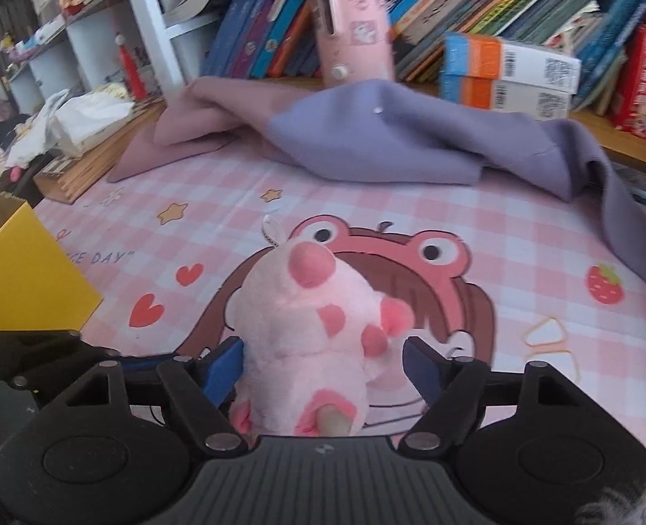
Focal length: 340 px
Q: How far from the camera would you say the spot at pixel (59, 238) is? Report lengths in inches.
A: 13.8 inches
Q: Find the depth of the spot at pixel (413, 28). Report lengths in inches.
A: 12.8 inches
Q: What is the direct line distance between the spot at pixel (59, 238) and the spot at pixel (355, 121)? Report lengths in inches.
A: 15.6 inches
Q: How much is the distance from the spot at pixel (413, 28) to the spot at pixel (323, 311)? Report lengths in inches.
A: 14.8 inches
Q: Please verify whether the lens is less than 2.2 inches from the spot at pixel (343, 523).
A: yes
